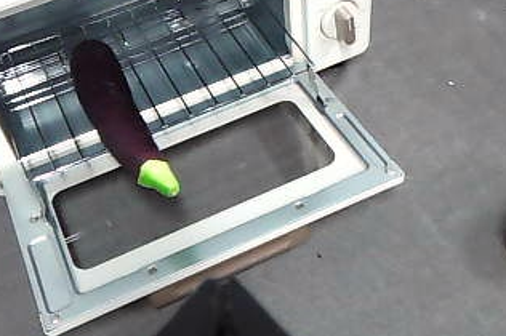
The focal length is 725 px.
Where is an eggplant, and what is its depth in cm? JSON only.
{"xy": [114, 114], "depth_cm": 54.6}
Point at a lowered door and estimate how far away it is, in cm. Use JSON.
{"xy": [210, 192], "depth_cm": 62.7}
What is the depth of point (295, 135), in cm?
65.8
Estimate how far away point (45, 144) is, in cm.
62.0
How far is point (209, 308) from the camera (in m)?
0.115
